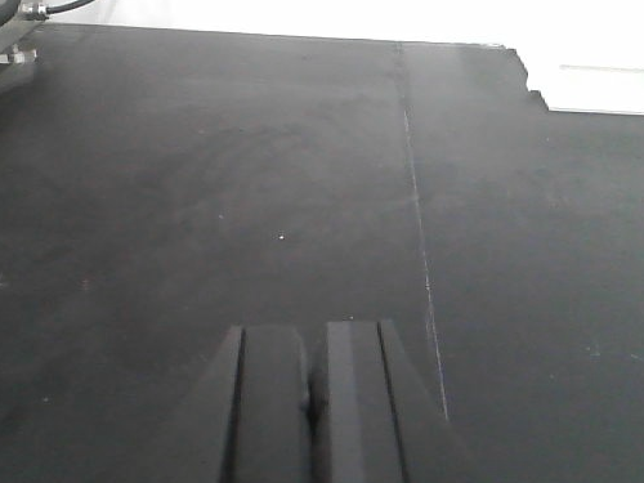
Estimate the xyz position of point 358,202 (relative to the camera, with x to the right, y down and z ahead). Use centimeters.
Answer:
(2.7, -2.8, 45.7)

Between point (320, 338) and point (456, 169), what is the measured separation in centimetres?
22.5

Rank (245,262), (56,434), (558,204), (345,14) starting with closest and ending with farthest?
(56,434) < (245,262) < (558,204) < (345,14)

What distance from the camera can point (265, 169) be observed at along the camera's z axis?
493mm

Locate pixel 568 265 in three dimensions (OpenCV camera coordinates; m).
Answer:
(0.154, 0.015, 0.403)

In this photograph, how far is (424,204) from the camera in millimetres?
459

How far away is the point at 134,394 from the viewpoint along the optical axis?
1.002ft

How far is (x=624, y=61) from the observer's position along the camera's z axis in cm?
55.7

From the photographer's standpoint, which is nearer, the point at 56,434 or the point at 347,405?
the point at 347,405

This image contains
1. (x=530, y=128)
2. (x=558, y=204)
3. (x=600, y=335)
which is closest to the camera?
(x=600, y=335)

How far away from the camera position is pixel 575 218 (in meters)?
0.451

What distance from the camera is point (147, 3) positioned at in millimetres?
776

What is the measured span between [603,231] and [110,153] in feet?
1.221

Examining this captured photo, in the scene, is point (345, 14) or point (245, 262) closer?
point (245, 262)

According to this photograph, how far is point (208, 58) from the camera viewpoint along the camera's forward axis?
0.701m

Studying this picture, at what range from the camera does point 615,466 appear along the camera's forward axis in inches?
11.23

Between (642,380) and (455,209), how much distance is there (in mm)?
171

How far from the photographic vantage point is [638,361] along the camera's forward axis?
338 millimetres

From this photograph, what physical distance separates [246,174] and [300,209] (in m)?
0.065

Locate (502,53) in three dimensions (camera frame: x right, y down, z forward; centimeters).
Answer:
(21.3, -22.2, 74.5)

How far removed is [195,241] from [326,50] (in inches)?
15.97

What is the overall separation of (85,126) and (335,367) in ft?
1.659

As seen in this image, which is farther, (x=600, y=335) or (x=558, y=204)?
(x=558, y=204)
